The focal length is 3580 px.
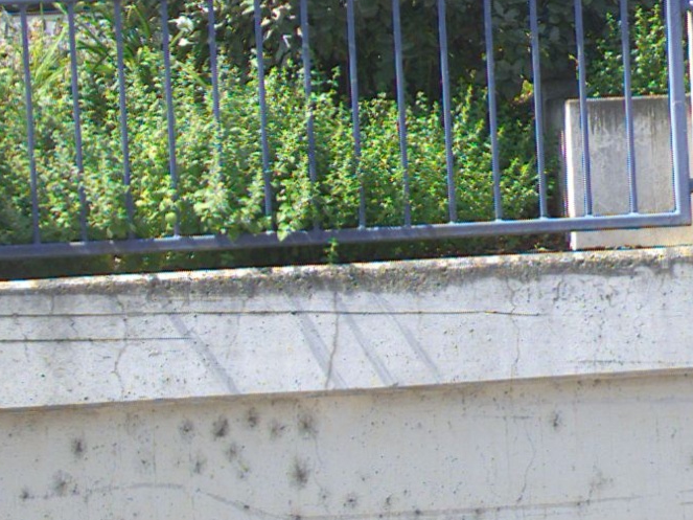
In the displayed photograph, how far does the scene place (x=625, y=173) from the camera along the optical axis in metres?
10.4

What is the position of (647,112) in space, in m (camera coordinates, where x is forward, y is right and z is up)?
(10.43, 0.88, 0.43)

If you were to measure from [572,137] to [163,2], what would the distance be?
1.30 metres

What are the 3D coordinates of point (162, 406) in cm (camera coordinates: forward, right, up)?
(1005, -51, -41)

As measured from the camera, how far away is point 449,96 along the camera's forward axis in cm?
1117

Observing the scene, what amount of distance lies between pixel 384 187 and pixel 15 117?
3.57 feet

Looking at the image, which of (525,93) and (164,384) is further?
(525,93)

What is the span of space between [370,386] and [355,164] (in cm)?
66

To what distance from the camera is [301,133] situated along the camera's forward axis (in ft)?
33.9

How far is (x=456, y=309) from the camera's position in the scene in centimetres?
1010

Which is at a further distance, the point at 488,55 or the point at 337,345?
the point at 488,55

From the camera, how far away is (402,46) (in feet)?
35.8

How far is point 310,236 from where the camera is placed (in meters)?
10.2

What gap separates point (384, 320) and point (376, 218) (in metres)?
0.32

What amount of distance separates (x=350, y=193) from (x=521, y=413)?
79 centimetres

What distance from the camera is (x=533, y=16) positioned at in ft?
35.4

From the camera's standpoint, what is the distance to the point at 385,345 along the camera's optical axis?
10085 mm

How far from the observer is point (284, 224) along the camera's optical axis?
1018 centimetres

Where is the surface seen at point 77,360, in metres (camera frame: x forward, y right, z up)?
(9.99, -0.74, -0.28)

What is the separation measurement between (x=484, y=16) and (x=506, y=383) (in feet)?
4.16
